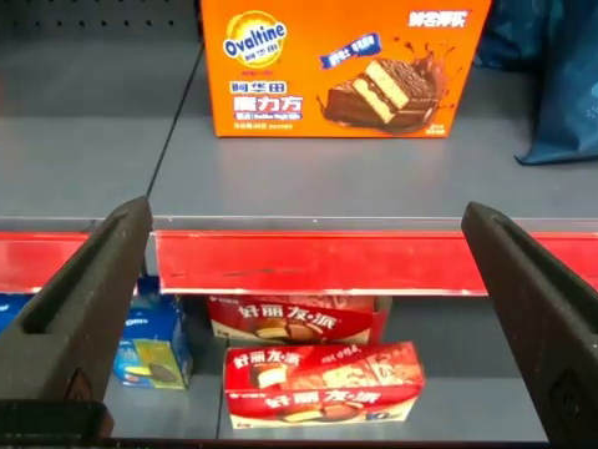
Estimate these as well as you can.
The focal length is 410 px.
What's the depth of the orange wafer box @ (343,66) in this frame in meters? 0.269
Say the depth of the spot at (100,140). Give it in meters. 0.300
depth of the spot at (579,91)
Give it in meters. 0.270
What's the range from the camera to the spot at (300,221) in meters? 0.241
